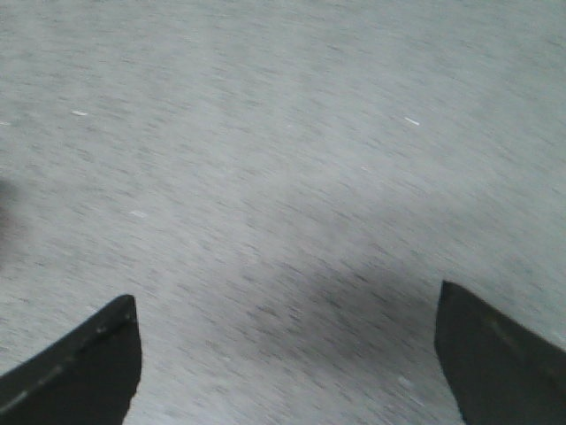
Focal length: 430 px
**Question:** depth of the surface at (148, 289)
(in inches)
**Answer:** The camera is 11.0 inches from the surface at (148, 289).

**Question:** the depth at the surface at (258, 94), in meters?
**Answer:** It's about 0.332 meters away.

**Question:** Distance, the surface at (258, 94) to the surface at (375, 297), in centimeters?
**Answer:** Straight line: 17.1 centimeters.

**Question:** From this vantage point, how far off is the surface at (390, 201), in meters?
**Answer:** Its depth is about 0.304 meters.

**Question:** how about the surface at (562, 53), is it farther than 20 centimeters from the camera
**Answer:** yes

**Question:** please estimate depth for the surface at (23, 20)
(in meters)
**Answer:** Estimated at 0.352 meters.

